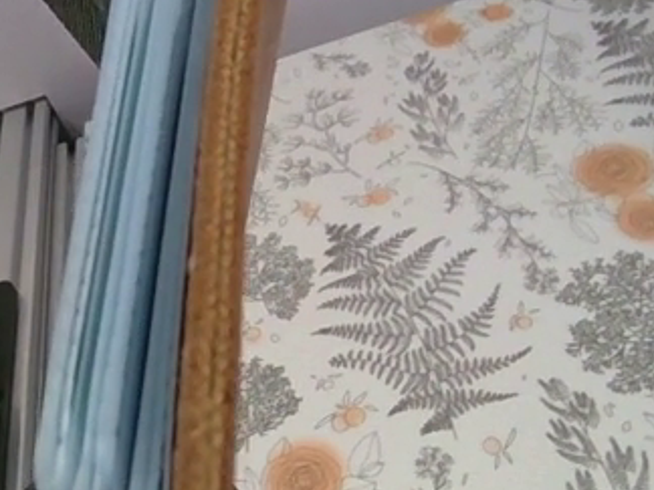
How much distance separates the camera from the spot at (73, 468)?
[A] 14.2 centimetres [B] 6.8 centimetres
B
Which sits closer to the camera, the spot at (424, 138) or the spot at (168, 309), in this frame?
[A] the spot at (424, 138) [B] the spot at (168, 309)
B
please estimate depth for the spot at (372, 230)
[A] 15.9 centimetres [B] 29.4 centimetres [C] 8.6 centimetres [D] 54.3 centimetres
D
What distance separates the spot at (190, 291) from the camera?
[A] 10.4 centimetres [B] 15.4 centimetres [C] 7.1 centimetres [D] 4.8 centimetres
C
Is the spot at (491, 11) more remote from the camera than the spot at (600, 257)?
[A] No [B] Yes
B
How far apart, point to point, are the spot at (491, 11) and the spot at (73, 468)?
[A] 39.8 centimetres [B] 63.2 centimetres
B
How far do you reckon the spot at (424, 138) is from the spot at (600, 257)?
[A] 7.3 centimetres [B] 13.9 centimetres
B
Give an estimate of the distance between the spot at (372, 230) and the spot at (190, 291).
[A] 47.4 centimetres [B] 67.5 centimetres
A
